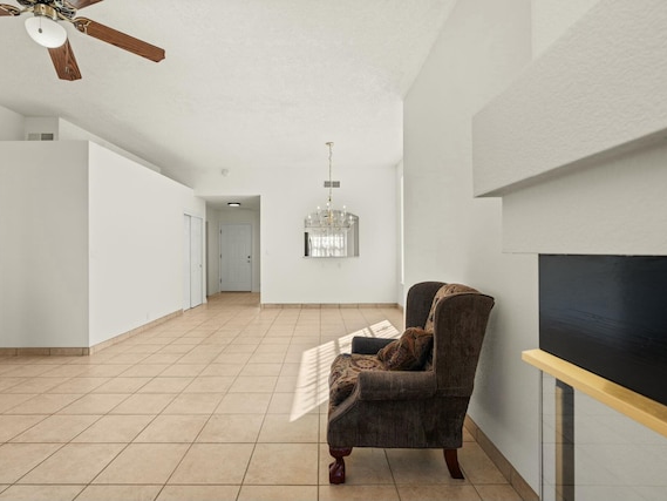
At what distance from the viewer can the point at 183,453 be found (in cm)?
232

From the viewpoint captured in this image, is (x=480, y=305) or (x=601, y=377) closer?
(x=601, y=377)

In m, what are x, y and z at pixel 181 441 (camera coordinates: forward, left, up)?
(2.46, 1.04, -1.30)

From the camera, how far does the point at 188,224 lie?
26.3 ft

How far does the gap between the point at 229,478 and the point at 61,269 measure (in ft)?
12.9

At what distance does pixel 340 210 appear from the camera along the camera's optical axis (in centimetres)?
821

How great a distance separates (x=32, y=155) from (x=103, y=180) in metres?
0.82

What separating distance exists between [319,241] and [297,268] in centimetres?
80

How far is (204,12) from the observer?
9.19 ft

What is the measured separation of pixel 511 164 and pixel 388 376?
135 cm

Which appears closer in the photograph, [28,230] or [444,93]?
[444,93]

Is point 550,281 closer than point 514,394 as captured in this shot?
Yes

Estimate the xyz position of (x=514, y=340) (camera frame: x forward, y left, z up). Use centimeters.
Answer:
(196, -95, -48)

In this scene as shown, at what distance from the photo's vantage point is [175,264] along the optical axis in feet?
23.4

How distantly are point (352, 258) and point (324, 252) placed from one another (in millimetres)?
661

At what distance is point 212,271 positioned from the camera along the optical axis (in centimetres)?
1100

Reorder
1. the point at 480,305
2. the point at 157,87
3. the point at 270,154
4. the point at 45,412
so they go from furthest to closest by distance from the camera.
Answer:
the point at 270,154
the point at 157,87
the point at 45,412
the point at 480,305

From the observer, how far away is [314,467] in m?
2.17

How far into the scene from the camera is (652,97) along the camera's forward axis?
52 centimetres

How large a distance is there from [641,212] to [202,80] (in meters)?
4.27

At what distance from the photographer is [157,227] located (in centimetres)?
641

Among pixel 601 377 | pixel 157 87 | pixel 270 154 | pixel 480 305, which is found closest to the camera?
pixel 601 377

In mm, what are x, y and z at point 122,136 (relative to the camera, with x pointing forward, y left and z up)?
(5899, 3471, 1867)
